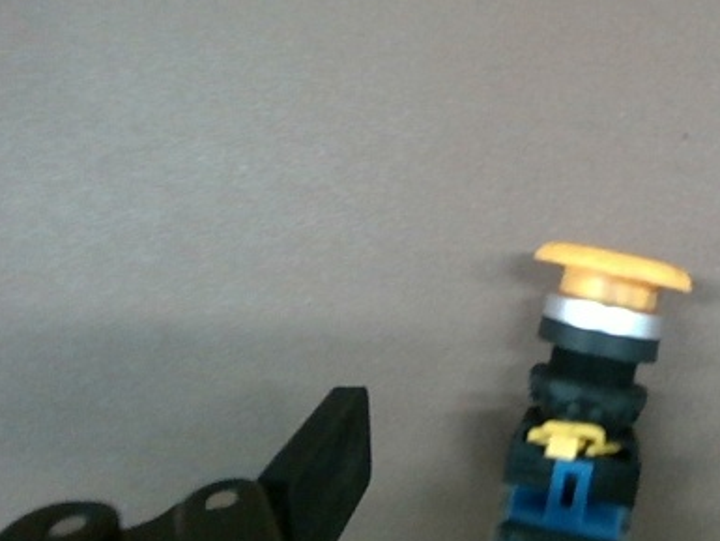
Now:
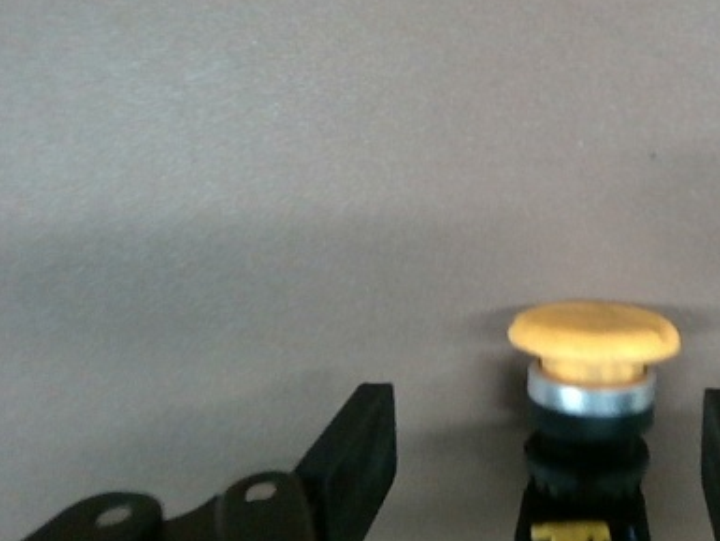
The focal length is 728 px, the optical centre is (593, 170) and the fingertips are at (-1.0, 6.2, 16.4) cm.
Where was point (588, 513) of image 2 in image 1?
[586, 421]
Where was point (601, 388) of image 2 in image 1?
[614, 307]
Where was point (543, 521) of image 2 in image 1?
[542, 422]
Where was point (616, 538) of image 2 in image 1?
[609, 447]
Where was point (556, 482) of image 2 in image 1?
[558, 396]
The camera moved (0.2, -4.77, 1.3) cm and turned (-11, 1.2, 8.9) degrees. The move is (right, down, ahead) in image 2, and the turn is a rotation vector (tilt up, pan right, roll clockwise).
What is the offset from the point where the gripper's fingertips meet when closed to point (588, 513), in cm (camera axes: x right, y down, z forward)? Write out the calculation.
Same point in image 1: (586, 421)
Lens distortion: small
Without the rotation = (586, 421) rotated by (11, -1.2, -8.9) degrees = (598, 272)
Shift in y = 272 − 513 = -241 px
Pixels from centre = 272 − 170 = 102 px
Depth = (focal length × move down − pixels from centre × move ahead) / shift = (728 × (-4.77) − 102 × 1.3) / (-241) = (-3472.56 − 132.6) / (-241) = -3605.16 / (-241) = 15.0 cm
Right of the camera = (x − centre x) × depth / focal length = (588 − 593) × 15.0 / 728 = -0.1 cm
Down from the camera = (y − centre y) × depth / focal length = (513 − 170) × 15.0 / 728 = 7.1 cm
Offset = (right, down, depth) − fingertips = (-0.1, 7.1, 15.0) − (-1.0, 6.2, 16.4) = (0.9, 0.9, -1.4) cm
Would closing now pinch that exact spot? yes
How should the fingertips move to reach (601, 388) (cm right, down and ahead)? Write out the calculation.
Same point in image 1: (614, 307)
Lens distortion: small
Without the rotation = (614, 307) rotated by (11, -1.2, -8.9) degrees = (608, 163)
Shift in y = 163 − 388 = -225 px
Pixels from centre = 163 − 170 = -7 px
Depth = (focal length × move down − pixels from centre × move ahead) / shift = (728 × (-4.77) − (-7) × 1.3) / (-225) = (-3472.56 − (-9.1)) / (-225) = -3463.46 / (-225) = 15.4 cm
Right of the camera = (x − centre x) × depth / focal length = (601 − 593) × 15.4 / 728 = 0.2 cm
Down from the camera = (y − centre y) × depth / focal length = (388 − 170) × 15.4 / 728 = 4.6 cm
Offset = (right, down, depth) − fingertips = (0.2, 4.6, 15.4) − (-1.0, 6.2, 16.4) = (1.2, -1.6, -1.0) cm
Would closing now pinch that exact spot? maybe
